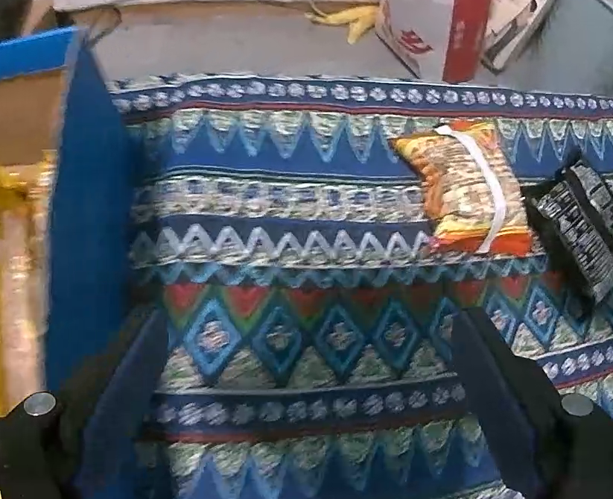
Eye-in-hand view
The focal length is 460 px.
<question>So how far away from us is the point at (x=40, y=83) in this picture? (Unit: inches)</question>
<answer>approximately 8.3 in</answer>
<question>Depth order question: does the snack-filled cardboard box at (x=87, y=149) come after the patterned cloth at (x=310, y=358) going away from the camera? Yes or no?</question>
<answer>no</answer>
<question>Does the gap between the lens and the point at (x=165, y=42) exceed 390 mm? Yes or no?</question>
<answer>yes</answer>
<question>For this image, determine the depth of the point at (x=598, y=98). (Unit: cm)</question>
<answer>approximately 32.9 cm</answer>
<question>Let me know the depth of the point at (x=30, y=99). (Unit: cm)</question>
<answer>approximately 22.3 cm</answer>
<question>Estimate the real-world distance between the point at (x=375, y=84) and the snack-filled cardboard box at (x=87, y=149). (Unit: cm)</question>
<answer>approximately 20.5 cm</answer>
